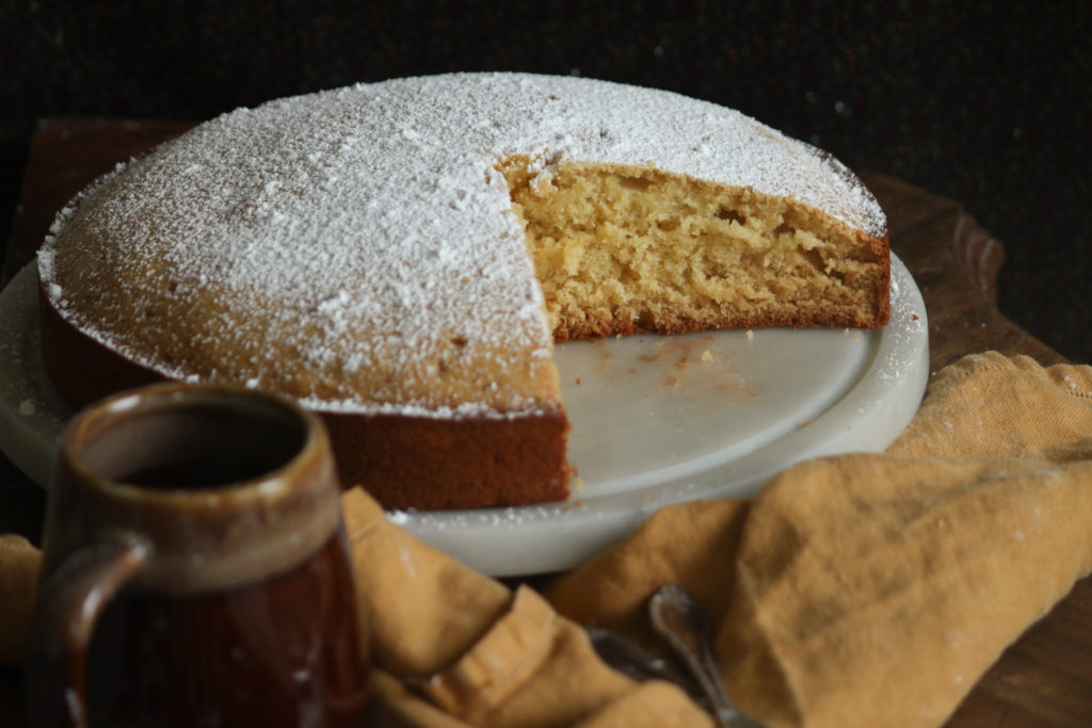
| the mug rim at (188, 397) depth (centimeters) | 49 |
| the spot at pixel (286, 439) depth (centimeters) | 48 |
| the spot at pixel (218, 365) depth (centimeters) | 62 |
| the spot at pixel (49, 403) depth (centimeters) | 66 |
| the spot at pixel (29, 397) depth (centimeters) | 66 |
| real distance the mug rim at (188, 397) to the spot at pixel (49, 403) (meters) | 0.20 |
